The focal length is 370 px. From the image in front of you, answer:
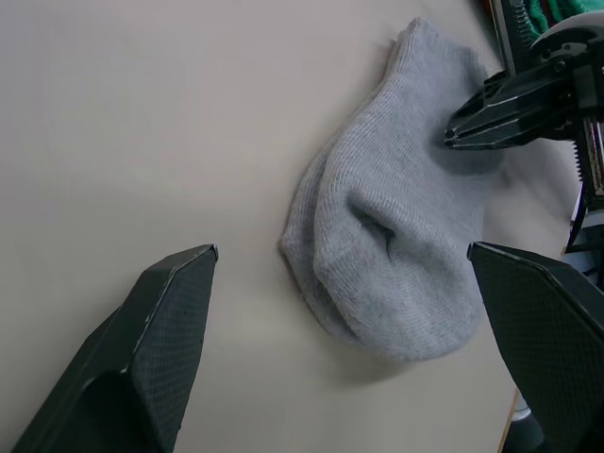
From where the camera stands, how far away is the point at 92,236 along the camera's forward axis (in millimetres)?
85

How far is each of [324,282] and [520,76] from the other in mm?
142

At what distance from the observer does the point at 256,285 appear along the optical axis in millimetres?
108

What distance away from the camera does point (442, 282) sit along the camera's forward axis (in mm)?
136

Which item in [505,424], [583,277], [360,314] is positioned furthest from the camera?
[505,424]

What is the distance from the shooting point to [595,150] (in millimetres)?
181

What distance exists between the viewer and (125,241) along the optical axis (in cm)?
8.9

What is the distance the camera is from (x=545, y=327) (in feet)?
0.23

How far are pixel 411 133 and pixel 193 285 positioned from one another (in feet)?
0.36

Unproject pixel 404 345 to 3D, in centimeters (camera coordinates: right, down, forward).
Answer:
(3.3, 3.9, 11.9)

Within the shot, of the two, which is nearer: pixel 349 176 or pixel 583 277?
pixel 583 277

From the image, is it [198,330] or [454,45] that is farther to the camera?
[454,45]

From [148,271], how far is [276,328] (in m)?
0.04

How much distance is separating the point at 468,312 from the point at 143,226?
0.12 meters

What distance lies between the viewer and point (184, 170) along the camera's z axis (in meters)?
0.10

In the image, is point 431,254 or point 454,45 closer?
point 431,254

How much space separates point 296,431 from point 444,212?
0.10 metres

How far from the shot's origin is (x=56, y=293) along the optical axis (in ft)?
0.26

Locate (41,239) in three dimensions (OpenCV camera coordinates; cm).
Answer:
(-5.6, 0.3, 8.0)

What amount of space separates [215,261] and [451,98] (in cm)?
14.7

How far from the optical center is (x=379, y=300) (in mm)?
117

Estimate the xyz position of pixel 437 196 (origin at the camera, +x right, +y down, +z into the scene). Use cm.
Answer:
(5.7, -1.2, 15.4)

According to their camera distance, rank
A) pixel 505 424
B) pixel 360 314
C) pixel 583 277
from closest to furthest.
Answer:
1. pixel 583 277
2. pixel 360 314
3. pixel 505 424
